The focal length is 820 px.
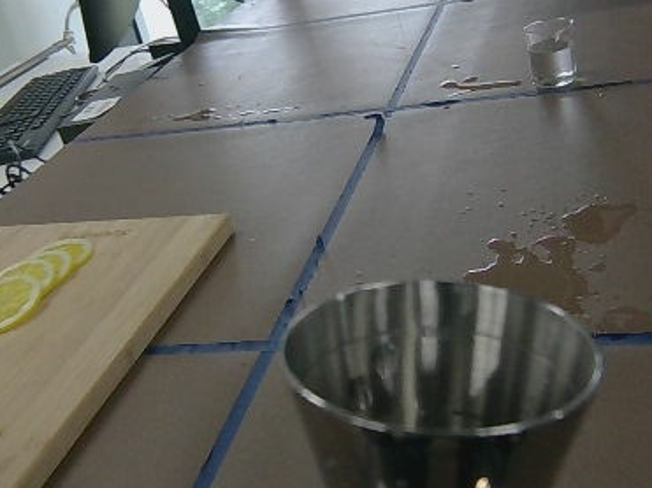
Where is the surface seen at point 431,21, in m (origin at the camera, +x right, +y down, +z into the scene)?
(0.147, -0.311, 1.122)

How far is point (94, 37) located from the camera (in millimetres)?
1155

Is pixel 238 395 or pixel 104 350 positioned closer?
pixel 238 395

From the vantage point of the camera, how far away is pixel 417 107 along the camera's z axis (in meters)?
0.849

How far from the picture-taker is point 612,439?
0.404 meters

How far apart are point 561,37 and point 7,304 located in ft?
1.851

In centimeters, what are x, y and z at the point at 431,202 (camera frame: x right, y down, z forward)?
(8.6, -3.4, 66.1)

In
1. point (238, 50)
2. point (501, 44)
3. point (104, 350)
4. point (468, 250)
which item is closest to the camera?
point (104, 350)

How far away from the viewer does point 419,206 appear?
660 mm

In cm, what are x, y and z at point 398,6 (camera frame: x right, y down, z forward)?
(11.0, -36.4, 122.8)

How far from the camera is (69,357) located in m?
0.552

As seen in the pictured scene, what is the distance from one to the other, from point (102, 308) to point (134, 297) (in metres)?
0.023

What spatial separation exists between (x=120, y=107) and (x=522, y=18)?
538 millimetres

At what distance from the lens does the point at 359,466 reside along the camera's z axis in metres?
0.181

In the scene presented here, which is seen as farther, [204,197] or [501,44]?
[501,44]

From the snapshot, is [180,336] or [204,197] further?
[204,197]

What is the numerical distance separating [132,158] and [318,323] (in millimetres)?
732

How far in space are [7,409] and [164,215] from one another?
10.94 inches

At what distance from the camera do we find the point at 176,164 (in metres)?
0.862

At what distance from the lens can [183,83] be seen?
1.118 m

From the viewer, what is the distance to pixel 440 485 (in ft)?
0.573

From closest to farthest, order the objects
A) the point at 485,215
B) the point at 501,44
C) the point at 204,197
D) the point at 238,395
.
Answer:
the point at 238,395 → the point at 485,215 → the point at 204,197 → the point at 501,44

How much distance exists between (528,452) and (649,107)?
2.046 feet
